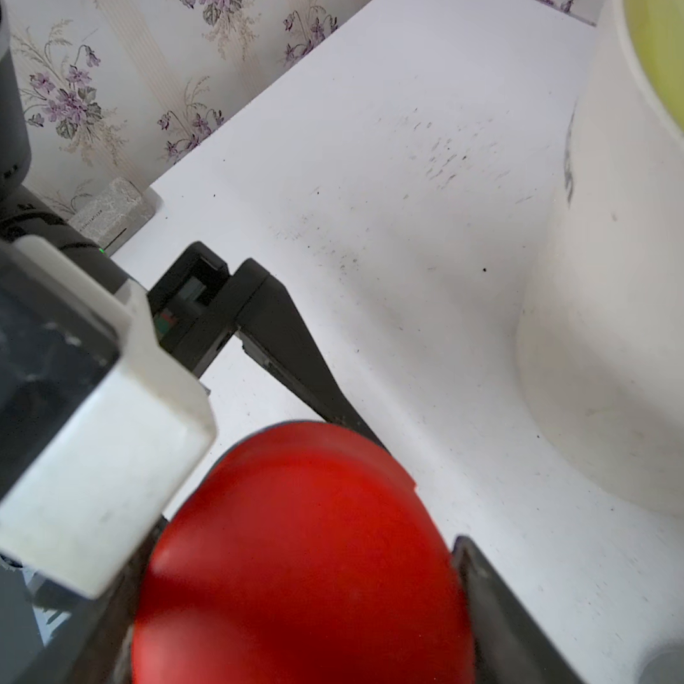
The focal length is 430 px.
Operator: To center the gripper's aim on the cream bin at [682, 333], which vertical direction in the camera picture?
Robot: up
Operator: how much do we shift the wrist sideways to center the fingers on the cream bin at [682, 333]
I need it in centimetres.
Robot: right 12.5 centimeters
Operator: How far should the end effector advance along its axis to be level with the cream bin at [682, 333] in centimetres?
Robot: 6.4 centimeters
